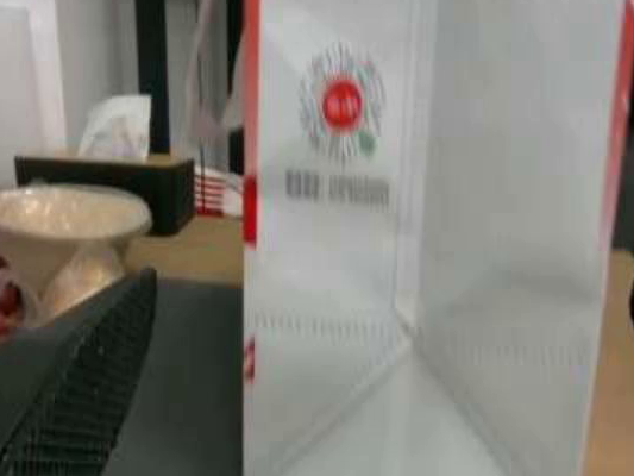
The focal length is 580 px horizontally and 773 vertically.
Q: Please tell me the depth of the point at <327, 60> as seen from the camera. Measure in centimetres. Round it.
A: approximately 29 cm
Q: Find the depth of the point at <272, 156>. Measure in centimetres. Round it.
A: approximately 31 cm
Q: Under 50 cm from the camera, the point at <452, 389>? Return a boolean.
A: true
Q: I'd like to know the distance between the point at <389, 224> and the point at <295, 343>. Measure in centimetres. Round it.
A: approximately 7 cm
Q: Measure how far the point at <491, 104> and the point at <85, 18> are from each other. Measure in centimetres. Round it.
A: approximately 83 cm
